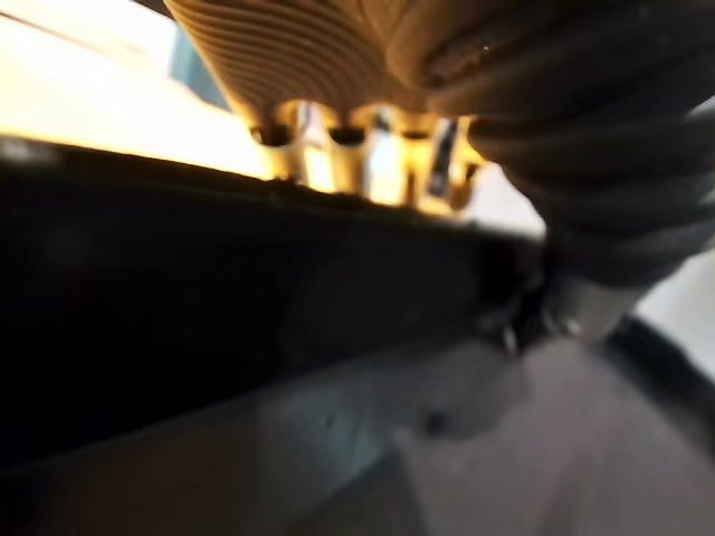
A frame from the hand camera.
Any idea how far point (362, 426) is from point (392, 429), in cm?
1.1cm
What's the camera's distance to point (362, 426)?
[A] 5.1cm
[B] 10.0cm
B
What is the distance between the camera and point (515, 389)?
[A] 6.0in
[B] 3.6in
A
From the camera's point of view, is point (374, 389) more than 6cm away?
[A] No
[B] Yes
B
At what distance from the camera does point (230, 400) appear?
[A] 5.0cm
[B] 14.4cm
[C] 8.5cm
C
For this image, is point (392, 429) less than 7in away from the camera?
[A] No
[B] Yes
B
